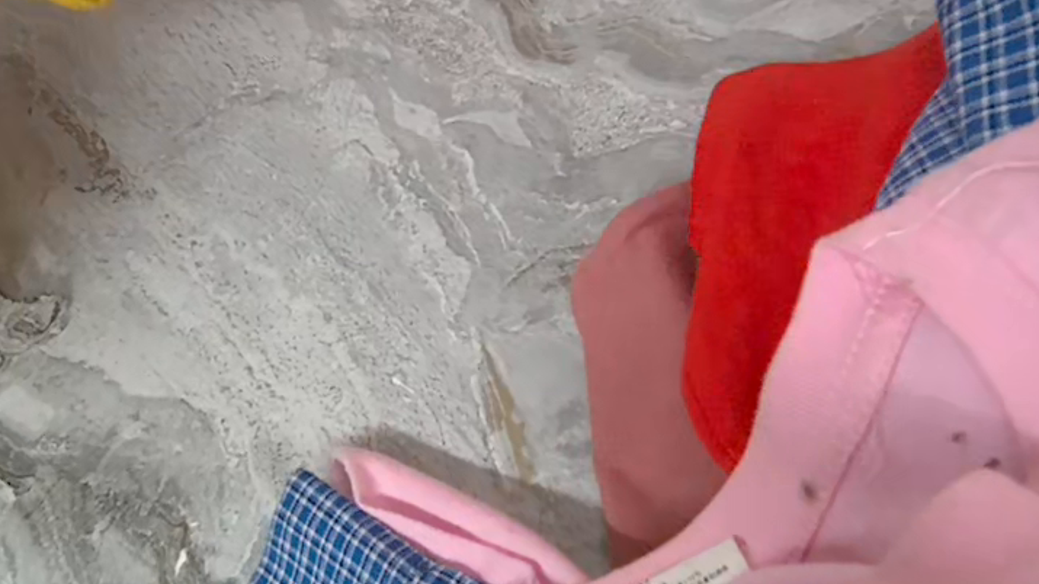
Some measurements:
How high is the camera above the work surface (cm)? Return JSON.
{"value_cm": 27.3}

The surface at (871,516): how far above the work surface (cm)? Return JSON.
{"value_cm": 7.1}

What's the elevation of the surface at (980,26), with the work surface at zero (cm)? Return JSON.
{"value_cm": 10.0}

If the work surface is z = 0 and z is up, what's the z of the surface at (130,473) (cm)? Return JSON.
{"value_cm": 0.0}

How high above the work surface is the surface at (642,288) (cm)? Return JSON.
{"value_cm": 3.2}

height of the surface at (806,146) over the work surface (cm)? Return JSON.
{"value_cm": 4.4}

